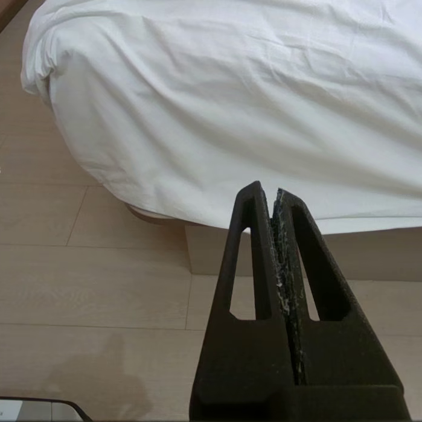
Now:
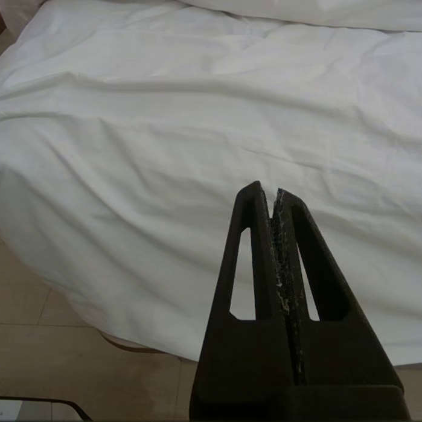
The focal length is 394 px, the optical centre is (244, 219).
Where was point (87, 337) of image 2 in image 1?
[110, 255]
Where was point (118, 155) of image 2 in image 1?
[155, 43]
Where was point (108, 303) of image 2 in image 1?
[142, 177]
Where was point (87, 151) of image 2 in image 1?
[133, 41]
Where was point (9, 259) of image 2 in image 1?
[38, 195]
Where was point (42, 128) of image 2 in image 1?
[100, 23]
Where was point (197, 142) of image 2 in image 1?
[214, 31]
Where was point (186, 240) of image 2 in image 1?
[205, 111]
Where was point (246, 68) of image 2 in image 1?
out of view
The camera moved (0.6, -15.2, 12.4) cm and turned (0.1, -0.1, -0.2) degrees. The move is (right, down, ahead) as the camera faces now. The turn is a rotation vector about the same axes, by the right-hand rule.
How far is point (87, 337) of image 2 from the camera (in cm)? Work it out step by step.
Match in image 1: (110, 255)
Lens distortion: small
Corrected for the turn = (110, 255) rotated by (-0.1, 0.1, 0.2) degrees = (111, 255)
Disparity in y = 255 - 337 = -82 px
Pixels from centre = 255 - 219 = 36 px
Depth = (focal length * move down - pixels from centre * move ahead) / disparity = (394 * (-15.2) - 36 * 12.4) / (-82) = (-5988.8 - 446.4) / (-82) = -6435.2 / (-82) = 78.5 cm
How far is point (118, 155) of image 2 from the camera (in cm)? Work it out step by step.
Match in image 1: (155, 43)
Lens distortion: small
Corrected for the turn = (155, 43) rotated by (-0.1, 0.1, 0.2) degrees = (156, 44)
Disparity in y = 44 - 155 = -111 px
Pixels from centre = 44 - 219 = -175 px
Depth = (focal length * move down - pixels from centre * move ahead) / disparity = (394 * (-15.2) - (-175) * 12.4) / (-111) = (-5988.8 - (-2170)) / (-111) = -3818.8 / (-111) = 34.4 cm
